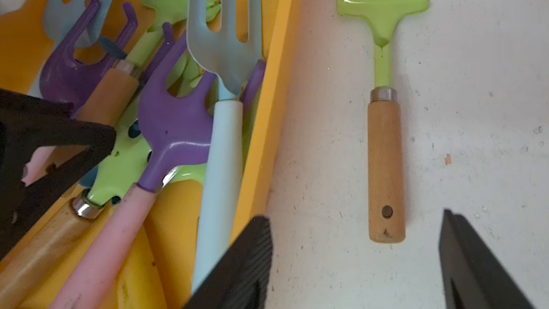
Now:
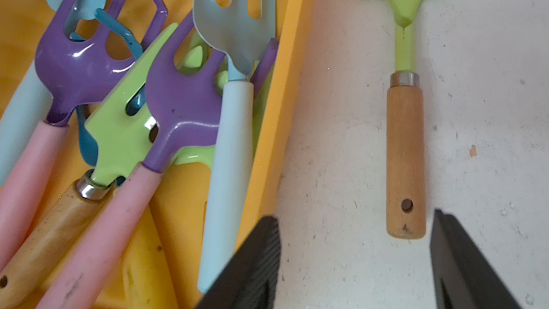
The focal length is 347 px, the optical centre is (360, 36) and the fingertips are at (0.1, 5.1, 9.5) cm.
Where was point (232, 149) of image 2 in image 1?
[223, 165]
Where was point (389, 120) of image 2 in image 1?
[370, 133]
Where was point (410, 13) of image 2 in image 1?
[388, 34]
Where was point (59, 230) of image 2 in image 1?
[50, 247]
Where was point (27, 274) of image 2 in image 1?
[12, 291]
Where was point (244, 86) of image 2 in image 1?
[234, 105]
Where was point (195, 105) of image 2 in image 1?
[188, 125]
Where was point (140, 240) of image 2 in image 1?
[135, 256]
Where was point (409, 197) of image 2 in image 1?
[389, 204]
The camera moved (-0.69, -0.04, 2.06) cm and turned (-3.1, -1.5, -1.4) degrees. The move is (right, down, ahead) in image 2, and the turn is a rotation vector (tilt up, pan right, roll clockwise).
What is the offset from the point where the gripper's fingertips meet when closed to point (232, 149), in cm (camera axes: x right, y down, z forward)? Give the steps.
Match in image 1: (223, 165)
Lens distortion: small
Without the rotation = (223, 165) rotated by (3.1, 1.5, 1.4) degrees = (233, 140)
Disparity in y = 140 - 149 = -9 px, too small to triangulate
Depth ≈ 20.4 cm
Right of the camera ≈ -7.6 cm
Down from the camera ≈ 6.2 cm
From the fingertips = (right, down, depth) - fingertips = (-7.6, 6.2, 20.4) - (0.1, 5.1, 9.5) = (-7.7, 1.1, 10.9) cm
Between the fingers? no
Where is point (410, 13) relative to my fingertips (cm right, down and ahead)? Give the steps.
Match in image 1: (388, 34)
Lens distortion: small
Without the rotation = (388, 34) rotated by (3.1, 1.5, 1.4) degrees = (397, 16)
Disparity in x = 397 - 410 = -13 px
Pixels from centre = 397 - 360 = 37 px
Depth = (focal length × move right - pixels from centre × move ahead) / disparity = (347 × (-0.69) - 37 × 2.06) / (-13) = (-239.43 - 76.22) / (-13) = -315.65 / (-13) = 24.3 cm
Right of the camera = (x - centre x) × depth / focal length = (410 - 360) × 24.3 / 347 = 3.5 cm
Down from the camera = (y - centre y) × depth / focal length = (13 - 36) × 24.3 / 347 = -1.6 cm
From the fingertips = (right, down, depth) - fingertips = (3.5, -1.6, 24.3) - (0.1, 5.1, 9.5) = (3.4, -6.7, 14.8) cm
Between the fingers? no
